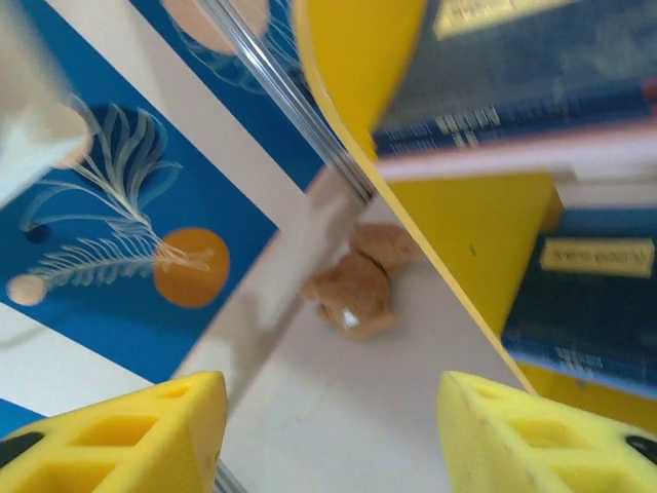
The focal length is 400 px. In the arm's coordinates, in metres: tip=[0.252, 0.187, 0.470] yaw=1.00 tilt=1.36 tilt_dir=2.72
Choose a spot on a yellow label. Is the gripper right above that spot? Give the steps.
Yellow label: at (612, 257)
Going straight down, the gripper lands: below the picture
Gap right in the picture ≈ 0.119 m
Gap up in the picture ≈ 0.227 m
Picture right, in the arm's axes = (cos(yaw), sin(yaw)) = (cos(1.00), sin(1.00)) = (0.540, 0.841)
Picture up, in the arm's axes = (-sin(yaw), cos(yaw)) = (-0.841, 0.540)
Move = gap right * picture right + gap up * picture up = 0.119 * (0.540, 0.841) + 0.227 * (-0.841, 0.540) = (-0.127, 0.223) m
Target = tip + move = (0.252, 0.187) + (-0.127, 0.223) = (0.125, 0.410) m
Length of the move = sqrt((-0.127)^2 + 0.223^2) = 0.257 m
Lined up (within 0.02 m)? 0.257 >= 0.02, so no
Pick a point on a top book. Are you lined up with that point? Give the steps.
Top book: at (487, 53)
Going straight down, the gripper lands: below the picture
Gap right in the picture ≈ 0.083 m
Gap up in the picture ≈ 0.195 m
Picture right, in the arm's axes = (cos(yaw), sin(yaw)) = (cos(1.00), sin(1.00)) = (0.540, 0.841)
Picture up, in the arm's axes = (-sin(yaw), cos(yaw)) = (-0.841, 0.540)
Move = gap right * picture right + gap up * picture up = 0.083 * (0.540, 0.841) + 0.195 * (-0.841, 0.540) = (-0.119, 0.175) m
Target = tip + move = (0.252, 0.187) + (-0.119, 0.175) = (0.133, 0.362) m
Length of the move = sqrt((-0.119)^2 + 0.175^2) = 0.212 m
Lined up (within 0.02 m)? 0.212 >= 0.02, so no
